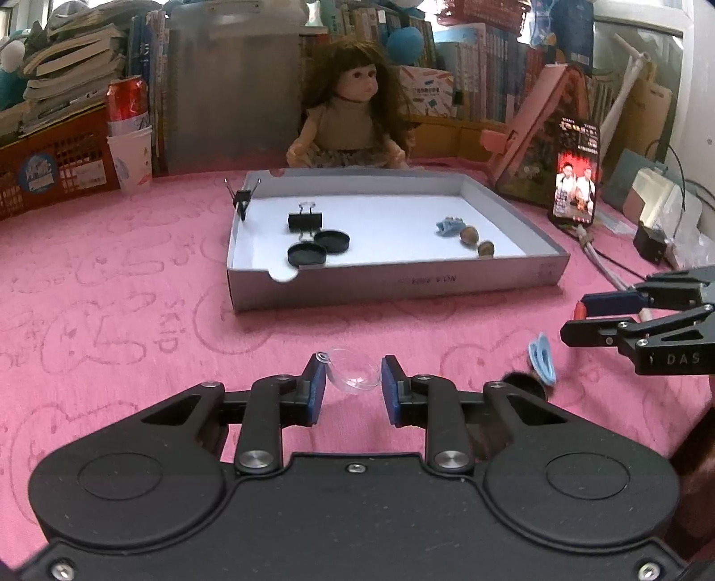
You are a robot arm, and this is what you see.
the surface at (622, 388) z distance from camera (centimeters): 19
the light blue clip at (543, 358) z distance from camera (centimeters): 20
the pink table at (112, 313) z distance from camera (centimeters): 21
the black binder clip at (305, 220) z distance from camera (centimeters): 32
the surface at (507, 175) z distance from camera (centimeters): 48
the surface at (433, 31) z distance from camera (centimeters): 56
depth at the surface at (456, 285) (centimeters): 26
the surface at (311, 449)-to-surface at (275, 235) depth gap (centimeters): 17
